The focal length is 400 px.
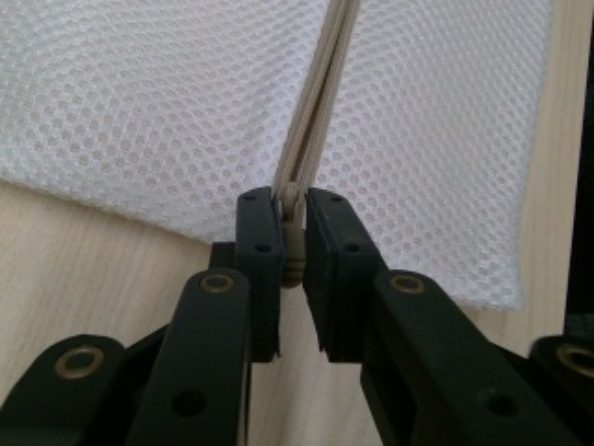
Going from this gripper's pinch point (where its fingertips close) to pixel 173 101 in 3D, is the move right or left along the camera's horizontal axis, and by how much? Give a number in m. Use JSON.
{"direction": "left", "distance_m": 0.041}

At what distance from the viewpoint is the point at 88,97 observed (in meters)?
0.124

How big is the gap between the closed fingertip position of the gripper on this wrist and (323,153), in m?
0.030

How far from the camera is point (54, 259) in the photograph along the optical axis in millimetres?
113

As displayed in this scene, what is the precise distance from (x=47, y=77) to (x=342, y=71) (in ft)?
0.327

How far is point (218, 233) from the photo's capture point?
0.387ft

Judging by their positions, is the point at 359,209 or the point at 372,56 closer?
the point at 359,209

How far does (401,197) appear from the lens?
13.8 centimetres

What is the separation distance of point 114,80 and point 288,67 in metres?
0.060

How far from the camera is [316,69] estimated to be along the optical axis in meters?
0.144

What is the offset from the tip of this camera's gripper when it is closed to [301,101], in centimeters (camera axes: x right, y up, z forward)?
(0.1, 4.3, 2.3)

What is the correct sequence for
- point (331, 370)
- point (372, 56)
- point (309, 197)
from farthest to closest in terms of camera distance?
point (372, 56) → point (331, 370) → point (309, 197)

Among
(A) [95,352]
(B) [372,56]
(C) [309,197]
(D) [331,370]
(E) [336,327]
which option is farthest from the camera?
(B) [372,56]

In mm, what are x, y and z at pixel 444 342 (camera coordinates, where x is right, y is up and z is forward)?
(21, -18, 61)

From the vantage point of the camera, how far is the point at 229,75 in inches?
5.47

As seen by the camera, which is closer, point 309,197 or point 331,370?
point 309,197

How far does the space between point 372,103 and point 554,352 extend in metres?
0.104

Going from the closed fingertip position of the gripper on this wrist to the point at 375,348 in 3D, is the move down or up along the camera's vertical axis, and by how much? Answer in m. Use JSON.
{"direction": "down", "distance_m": 0.022}

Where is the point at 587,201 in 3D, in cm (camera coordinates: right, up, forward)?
(11.8, 0.9, 17.4)

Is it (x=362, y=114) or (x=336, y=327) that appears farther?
(x=362, y=114)

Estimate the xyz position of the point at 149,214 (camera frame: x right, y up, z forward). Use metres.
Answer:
(-0.046, 0.003, 0.121)

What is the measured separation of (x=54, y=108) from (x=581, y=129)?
0.670 ft

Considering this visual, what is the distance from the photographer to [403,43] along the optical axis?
157 millimetres

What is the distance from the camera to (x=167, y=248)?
0.122 meters

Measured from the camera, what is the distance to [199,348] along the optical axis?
0.058 metres

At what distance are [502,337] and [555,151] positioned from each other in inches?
3.00
